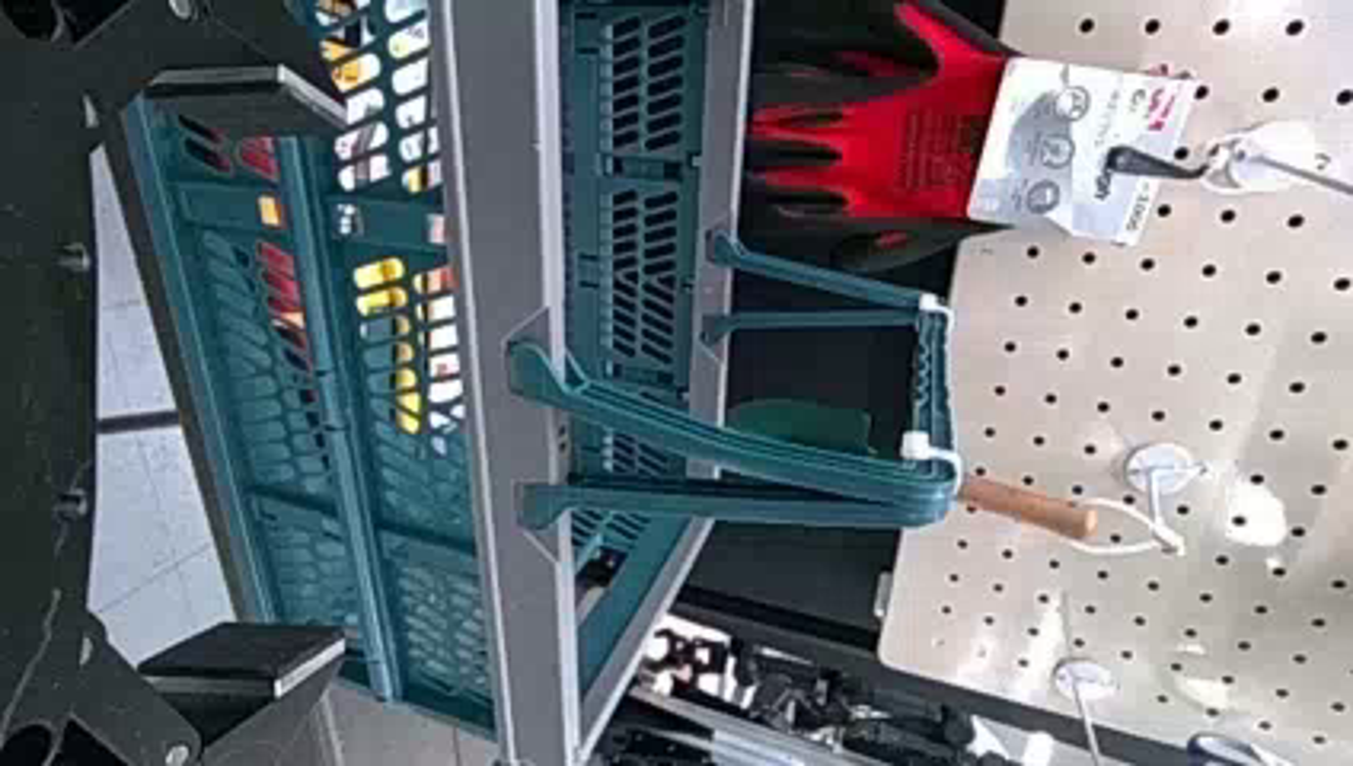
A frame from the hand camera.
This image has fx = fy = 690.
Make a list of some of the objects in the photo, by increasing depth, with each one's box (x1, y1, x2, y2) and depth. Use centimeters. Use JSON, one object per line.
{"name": "teal plastic shopping basket", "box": [124, 0, 705, 734], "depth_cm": 21.1}
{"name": "metal pegboard hook", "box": [1203, 121, 1353, 195], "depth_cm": 34.0}
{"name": "red and black glove", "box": [744, 0, 1015, 271], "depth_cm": 34.8}
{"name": "wooden handled tool", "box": [961, 476, 1098, 539], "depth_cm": 35.4}
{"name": "metal pegboard hook", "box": [1123, 444, 1206, 555], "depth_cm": 41.2}
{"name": "metal pegboard hook", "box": [1053, 590, 1120, 766], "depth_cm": 48.1}

